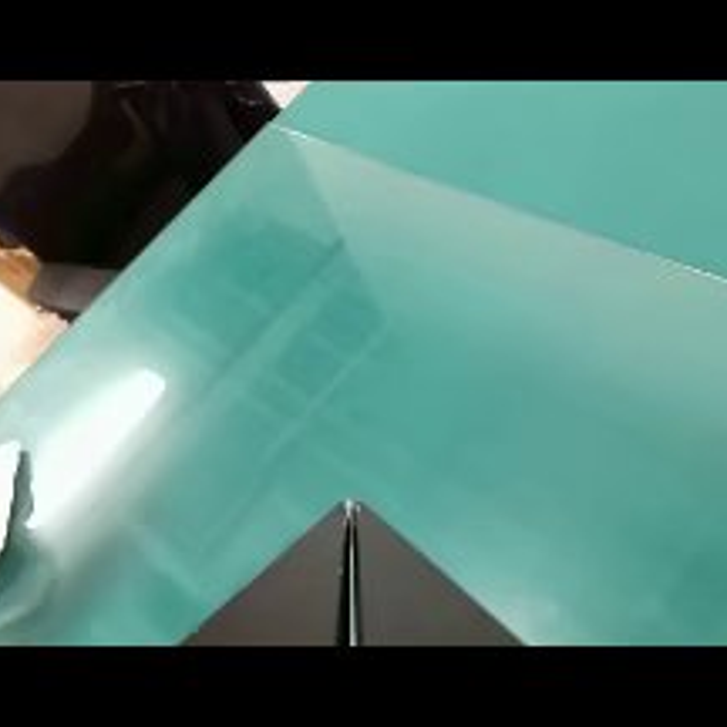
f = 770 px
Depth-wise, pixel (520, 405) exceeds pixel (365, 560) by 522 millimetres.
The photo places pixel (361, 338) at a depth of 762 millimetres.
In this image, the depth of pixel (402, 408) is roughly 699 millimetres.
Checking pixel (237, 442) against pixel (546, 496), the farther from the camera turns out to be pixel (237, 442).
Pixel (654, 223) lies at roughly 727 millimetres from the camera.
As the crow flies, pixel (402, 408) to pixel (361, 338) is 98 millimetres.
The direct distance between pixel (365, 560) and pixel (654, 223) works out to 662 millimetres.
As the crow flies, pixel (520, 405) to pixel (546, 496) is 88 millimetres.
